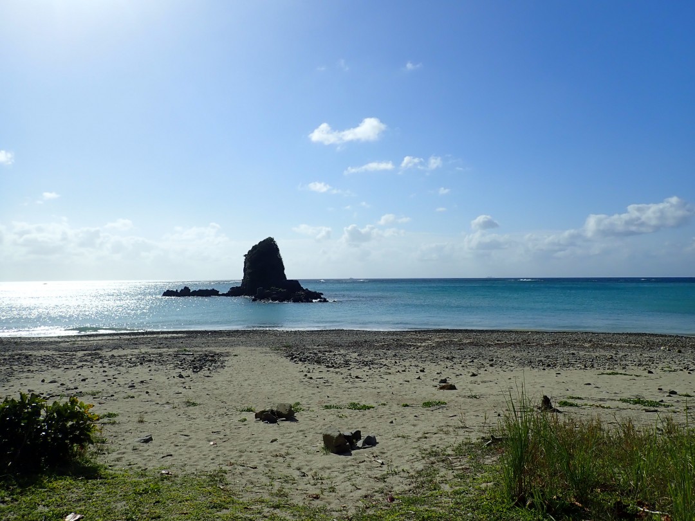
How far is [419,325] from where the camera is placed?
40406 mm

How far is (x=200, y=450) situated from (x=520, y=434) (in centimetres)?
553

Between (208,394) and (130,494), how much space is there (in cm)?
767

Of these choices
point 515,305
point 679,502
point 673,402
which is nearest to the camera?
point 679,502

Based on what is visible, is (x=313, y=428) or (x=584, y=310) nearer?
(x=313, y=428)

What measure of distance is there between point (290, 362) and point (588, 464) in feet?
50.8

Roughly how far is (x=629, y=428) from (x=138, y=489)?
6666mm

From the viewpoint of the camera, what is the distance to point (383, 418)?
10188 mm

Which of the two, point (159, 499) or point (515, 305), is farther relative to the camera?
point (515, 305)

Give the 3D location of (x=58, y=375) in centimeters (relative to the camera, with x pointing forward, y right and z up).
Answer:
(1655, -1088, -433)

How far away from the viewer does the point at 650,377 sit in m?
15.5

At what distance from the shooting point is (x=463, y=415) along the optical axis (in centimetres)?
1008

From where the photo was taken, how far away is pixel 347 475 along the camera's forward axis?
6.68 metres

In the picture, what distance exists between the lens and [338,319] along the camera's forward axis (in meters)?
47.8

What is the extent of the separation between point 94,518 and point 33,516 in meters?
0.67

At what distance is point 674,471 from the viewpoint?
4.48 meters

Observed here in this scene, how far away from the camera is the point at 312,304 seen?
253 ft

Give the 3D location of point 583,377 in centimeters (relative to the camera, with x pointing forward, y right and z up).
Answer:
(1548, 832, -412)

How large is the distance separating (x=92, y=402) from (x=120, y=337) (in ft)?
79.4

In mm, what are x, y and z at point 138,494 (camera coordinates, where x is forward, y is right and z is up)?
(5586, -2658, -2978)

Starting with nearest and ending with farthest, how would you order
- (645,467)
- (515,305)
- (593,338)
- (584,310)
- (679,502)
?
(679,502)
(645,467)
(593,338)
(584,310)
(515,305)

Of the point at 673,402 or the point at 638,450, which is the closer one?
the point at 638,450

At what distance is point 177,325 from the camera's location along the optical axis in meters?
45.6
